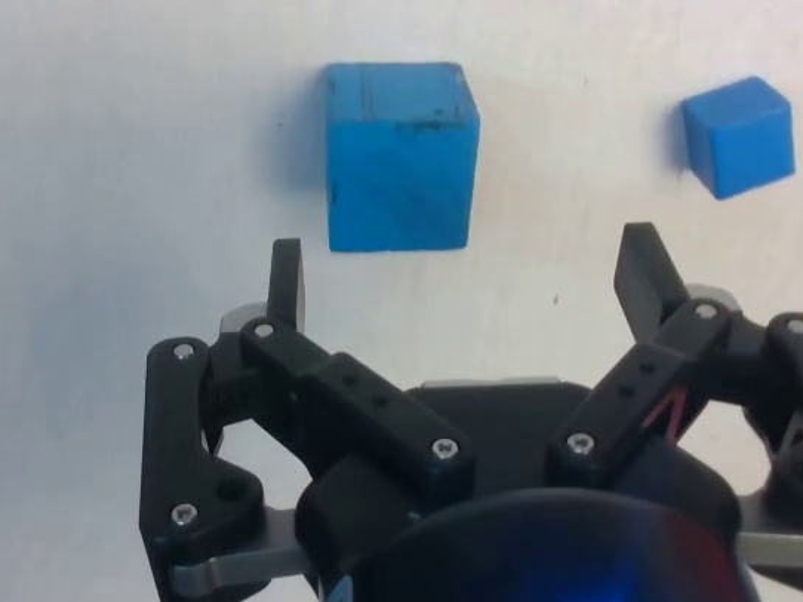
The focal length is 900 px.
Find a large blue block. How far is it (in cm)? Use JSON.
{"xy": [399, 154], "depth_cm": 30.0}
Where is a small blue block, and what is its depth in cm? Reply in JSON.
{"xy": [737, 138], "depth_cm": 32.6}
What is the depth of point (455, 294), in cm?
39.5
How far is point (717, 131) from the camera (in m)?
0.326
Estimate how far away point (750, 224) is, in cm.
37.6
